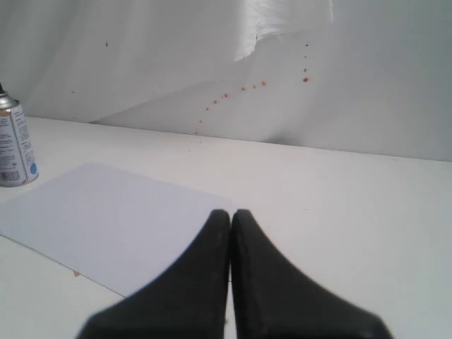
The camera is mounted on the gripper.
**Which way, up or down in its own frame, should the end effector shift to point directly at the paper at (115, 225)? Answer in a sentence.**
In the tool frame, the vertical direction toward the paper at (115, 225) is down.

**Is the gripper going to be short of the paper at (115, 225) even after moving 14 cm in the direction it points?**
yes

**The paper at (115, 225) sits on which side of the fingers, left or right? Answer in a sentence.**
With the gripper as reference, the paper at (115, 225) sits to the left.

